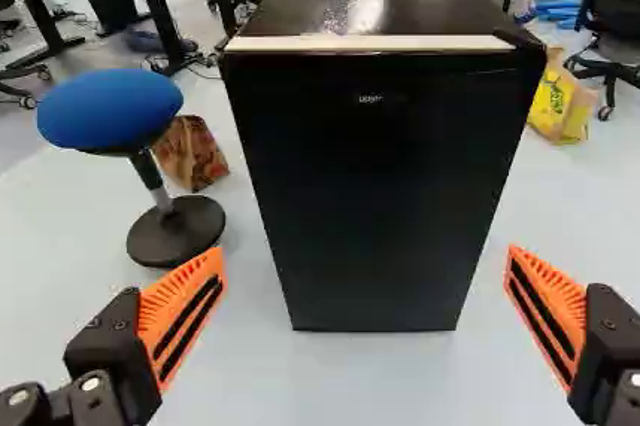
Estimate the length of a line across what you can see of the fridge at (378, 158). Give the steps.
Physical size ≈ 44.8 cm
Endpoints: (245, 158), (513, 158)
Size in the image = 513 − 245 = 268 px
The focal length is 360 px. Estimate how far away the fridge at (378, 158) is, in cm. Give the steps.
Depth = focal length × physical size / size in the image = 360 × 44.8 / 268 = 60.2 cm
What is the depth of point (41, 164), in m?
1.609
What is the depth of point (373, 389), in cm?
88.3
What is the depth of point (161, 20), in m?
2.005
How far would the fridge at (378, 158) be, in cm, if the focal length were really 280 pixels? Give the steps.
Depth = focal length × physical size / size in the image = 280 × 44.8 / 268 = 46.8 cm
